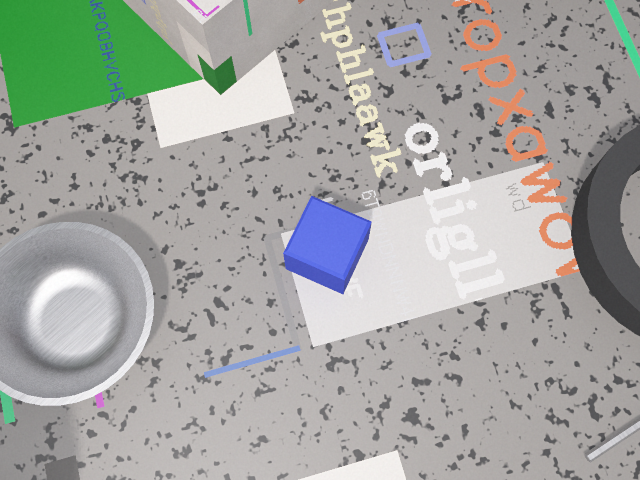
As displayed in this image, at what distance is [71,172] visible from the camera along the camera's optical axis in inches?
14.92

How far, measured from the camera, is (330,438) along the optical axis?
0.34 m

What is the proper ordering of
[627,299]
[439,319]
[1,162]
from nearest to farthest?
[627,299]
[439,319]
[1,162]

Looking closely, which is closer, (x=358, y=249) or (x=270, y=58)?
(x=358, y=249)

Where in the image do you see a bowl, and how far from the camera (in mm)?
(70,312), 355 mm

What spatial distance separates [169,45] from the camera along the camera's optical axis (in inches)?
15.67

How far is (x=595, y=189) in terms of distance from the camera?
35.0 cm

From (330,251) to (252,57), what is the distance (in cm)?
11.0

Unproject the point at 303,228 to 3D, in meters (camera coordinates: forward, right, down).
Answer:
(0.340, -0.007, -0.005)

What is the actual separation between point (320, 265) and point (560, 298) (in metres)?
0.11

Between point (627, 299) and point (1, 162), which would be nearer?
point (627, 299)

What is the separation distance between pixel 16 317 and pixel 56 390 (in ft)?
0.14

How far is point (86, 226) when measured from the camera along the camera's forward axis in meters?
0.34

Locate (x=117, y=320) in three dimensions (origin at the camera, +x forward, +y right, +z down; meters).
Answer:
(0.353, -0.089, 0.035)

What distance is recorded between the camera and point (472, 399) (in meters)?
0.35

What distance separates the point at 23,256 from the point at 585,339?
248mm

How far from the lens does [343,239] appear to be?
339 millimetres

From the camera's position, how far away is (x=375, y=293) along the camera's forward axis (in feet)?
1.18
